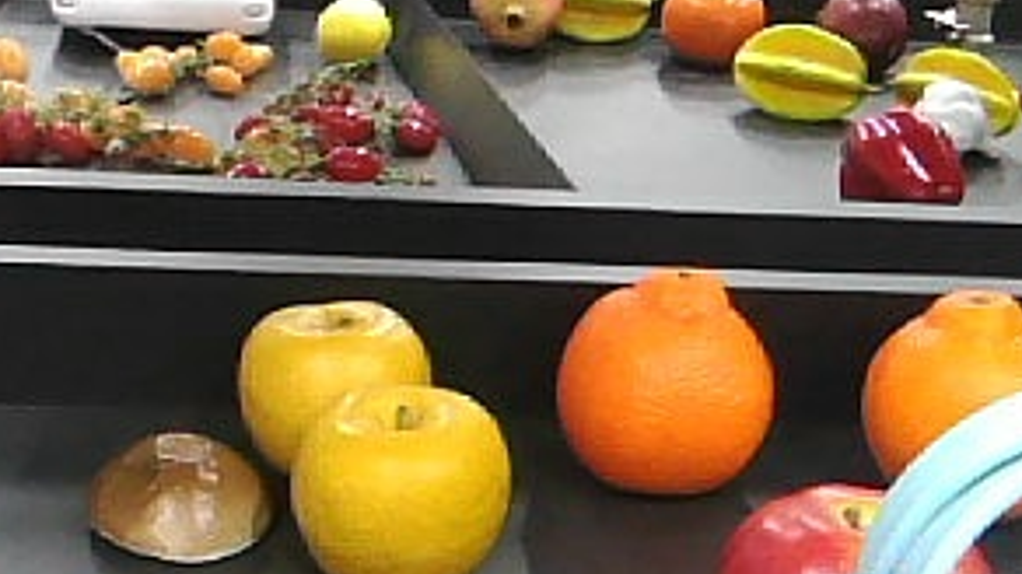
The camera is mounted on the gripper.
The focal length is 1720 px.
For the orange at 666,393, the width is 9.2 centimeters.
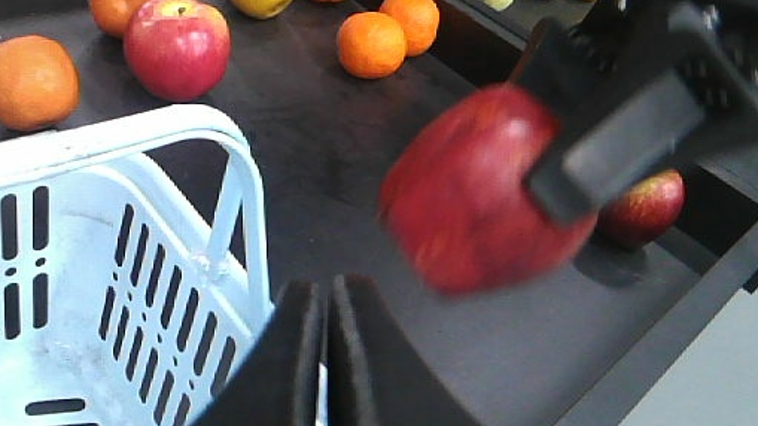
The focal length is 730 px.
For the smaller orange at 371,42, the width is 7.2 centimeters.
